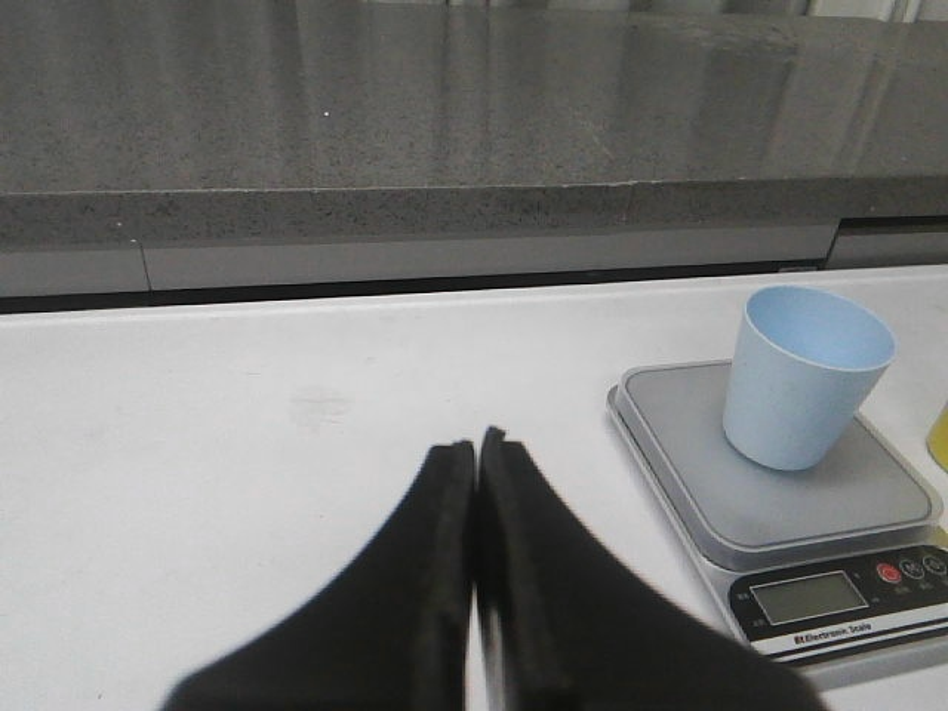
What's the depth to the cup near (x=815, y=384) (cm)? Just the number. 36
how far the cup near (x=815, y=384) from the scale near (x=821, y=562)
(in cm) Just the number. 10
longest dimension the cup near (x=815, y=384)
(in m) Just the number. 0.10
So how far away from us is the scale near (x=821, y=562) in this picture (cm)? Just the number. 38
